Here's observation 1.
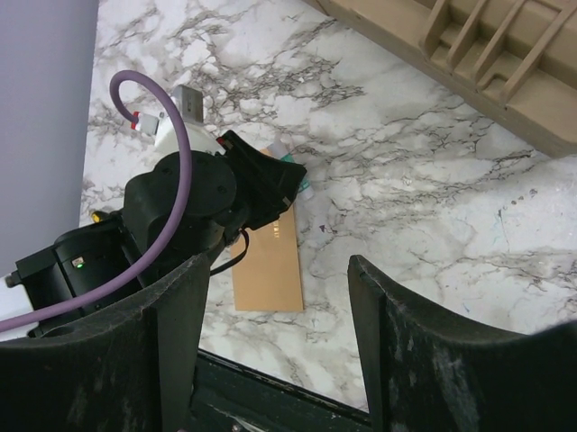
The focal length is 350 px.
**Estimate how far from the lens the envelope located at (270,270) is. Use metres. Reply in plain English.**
I'd say 0.478 m.

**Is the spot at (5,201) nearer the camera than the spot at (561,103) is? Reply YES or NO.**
NO.

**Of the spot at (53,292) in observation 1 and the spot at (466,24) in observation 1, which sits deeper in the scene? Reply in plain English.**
That would be the spot at (53,292) in observation 1.

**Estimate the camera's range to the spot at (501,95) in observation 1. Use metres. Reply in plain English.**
The camera is 0.187 m from the spot at (501,95) in observation 1.

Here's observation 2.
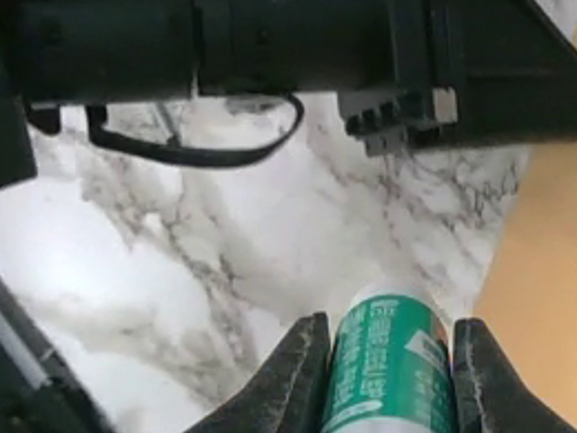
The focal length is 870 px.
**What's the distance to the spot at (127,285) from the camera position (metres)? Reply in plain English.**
About 0.455 m.

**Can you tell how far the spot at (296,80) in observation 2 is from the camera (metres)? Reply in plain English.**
Roughly 0.275 m from the viewpoint.

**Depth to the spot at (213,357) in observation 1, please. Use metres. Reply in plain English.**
Somewhere near 0.527 m.

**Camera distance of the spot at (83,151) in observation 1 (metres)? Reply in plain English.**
Estimated at 0.724 m.

